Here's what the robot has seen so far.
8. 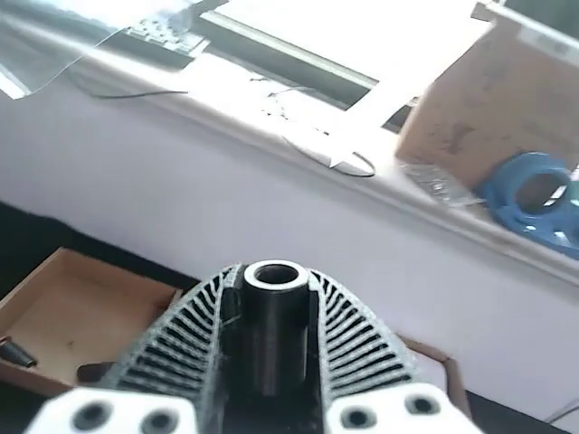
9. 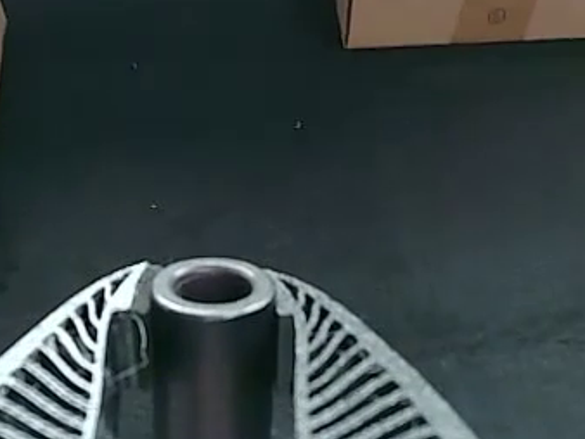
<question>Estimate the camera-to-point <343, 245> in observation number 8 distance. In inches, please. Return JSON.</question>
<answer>{"result_in": 20.3}</answer>
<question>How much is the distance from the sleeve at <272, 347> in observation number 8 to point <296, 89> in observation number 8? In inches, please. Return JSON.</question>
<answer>{"result_in": 18.4}</answer>
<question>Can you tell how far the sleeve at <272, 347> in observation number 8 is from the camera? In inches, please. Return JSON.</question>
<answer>{"result_in": 4.7}</answer>
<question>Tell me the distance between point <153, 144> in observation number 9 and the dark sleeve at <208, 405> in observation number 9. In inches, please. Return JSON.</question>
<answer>{"result_in": 11.2}</answer>
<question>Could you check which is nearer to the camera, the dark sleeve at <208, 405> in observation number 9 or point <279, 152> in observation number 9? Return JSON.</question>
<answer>{"result": "dark sleeve at <208, 405> in observation number 9"}</answer>
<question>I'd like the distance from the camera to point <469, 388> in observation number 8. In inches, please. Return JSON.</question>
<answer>{"result_in": 23.7}</answer>
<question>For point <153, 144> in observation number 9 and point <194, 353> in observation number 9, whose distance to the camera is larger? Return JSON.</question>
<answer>{"result": "point <153, 144> in observation number 9"}</answer>
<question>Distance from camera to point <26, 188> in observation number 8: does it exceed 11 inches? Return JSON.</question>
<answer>{"result": true}</answer>
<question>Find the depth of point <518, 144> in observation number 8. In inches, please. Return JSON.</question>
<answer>{"result_in": 17.9}</answer>
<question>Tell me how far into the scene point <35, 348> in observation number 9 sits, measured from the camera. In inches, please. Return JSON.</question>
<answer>{"result_in": 4.1}</answer>
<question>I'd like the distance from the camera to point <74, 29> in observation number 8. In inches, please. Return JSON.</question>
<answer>{"result_in": 15.5}</answer>
